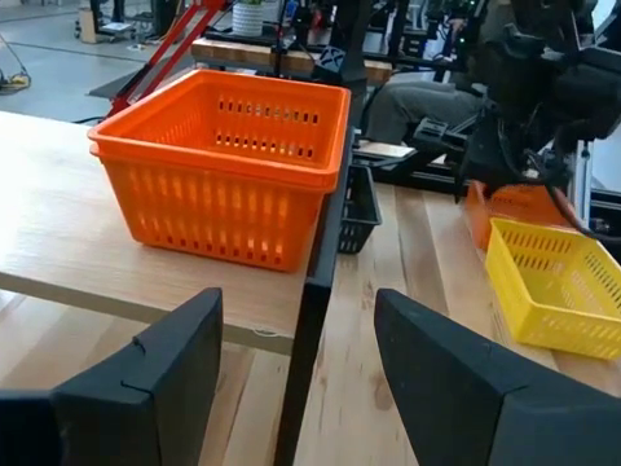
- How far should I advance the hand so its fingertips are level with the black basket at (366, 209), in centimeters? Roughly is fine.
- Roughly 40 centimeters ahead of the tips.
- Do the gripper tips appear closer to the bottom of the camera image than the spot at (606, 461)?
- No.
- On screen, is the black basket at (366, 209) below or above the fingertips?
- In the shot, the black basket at (366, 209) is above the fingertips.
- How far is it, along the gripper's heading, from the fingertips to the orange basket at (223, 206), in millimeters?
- Still 97 millimeters.
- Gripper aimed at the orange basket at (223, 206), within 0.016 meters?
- no
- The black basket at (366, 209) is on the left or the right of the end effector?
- Going by the photo, right.
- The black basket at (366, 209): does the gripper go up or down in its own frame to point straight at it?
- The gripper should go down.
